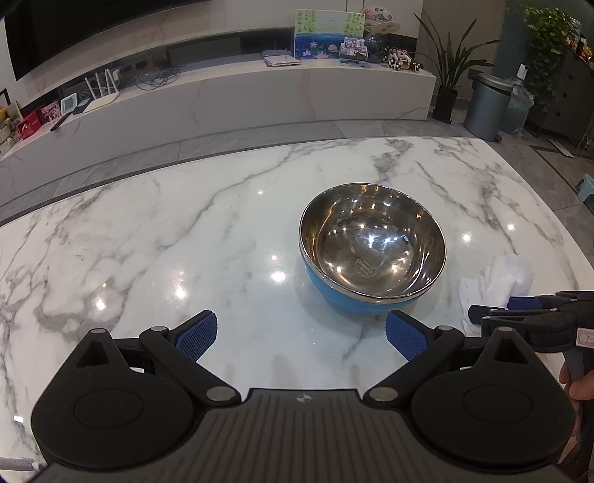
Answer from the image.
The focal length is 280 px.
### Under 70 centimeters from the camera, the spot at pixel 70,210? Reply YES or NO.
YES

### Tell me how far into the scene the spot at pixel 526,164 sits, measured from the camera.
129.3 centimeters

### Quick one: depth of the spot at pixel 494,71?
142.3 centimeters

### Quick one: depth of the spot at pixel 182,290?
27.1 centimeters

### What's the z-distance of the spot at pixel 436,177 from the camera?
41.1 centimeters

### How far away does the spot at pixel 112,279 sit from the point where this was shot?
27.4 centimeters

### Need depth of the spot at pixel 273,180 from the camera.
38.8 centimeters

